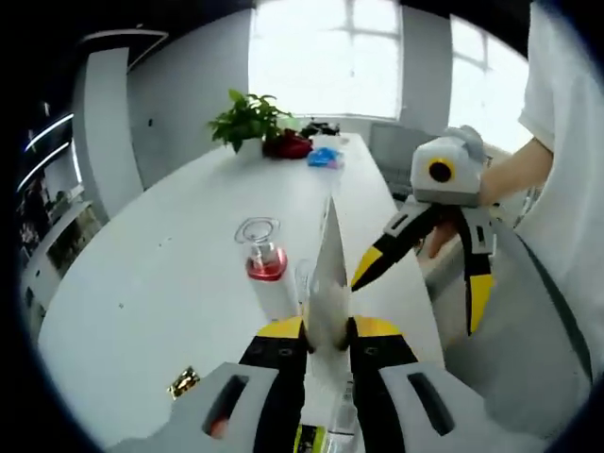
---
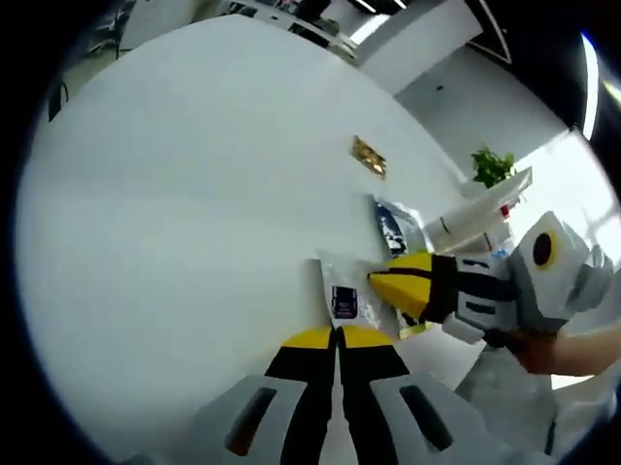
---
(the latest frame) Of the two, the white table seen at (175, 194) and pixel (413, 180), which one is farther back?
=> pixel (413, 180)
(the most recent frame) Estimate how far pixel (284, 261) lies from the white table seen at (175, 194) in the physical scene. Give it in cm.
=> approximately 8.1 cm
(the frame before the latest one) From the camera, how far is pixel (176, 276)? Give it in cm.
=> approximately 32.1 cm
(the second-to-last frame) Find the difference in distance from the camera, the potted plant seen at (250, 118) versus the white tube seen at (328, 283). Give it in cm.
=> approximately 67.9 cm
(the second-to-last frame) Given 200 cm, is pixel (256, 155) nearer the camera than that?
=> yep
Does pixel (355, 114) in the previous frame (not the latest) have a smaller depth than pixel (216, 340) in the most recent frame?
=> nope
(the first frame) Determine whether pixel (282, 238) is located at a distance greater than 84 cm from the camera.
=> nope
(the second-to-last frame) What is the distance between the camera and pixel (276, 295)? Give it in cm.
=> approximately 18.6 cm
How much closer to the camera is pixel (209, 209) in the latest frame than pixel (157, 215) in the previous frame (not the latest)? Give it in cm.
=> 41.3 cm
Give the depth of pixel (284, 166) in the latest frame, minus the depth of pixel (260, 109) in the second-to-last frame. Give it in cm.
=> -60.4 cm
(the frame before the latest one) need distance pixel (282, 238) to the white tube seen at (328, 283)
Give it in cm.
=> approximately 35.3 cm
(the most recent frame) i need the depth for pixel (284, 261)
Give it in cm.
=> approximately 12.3 cm
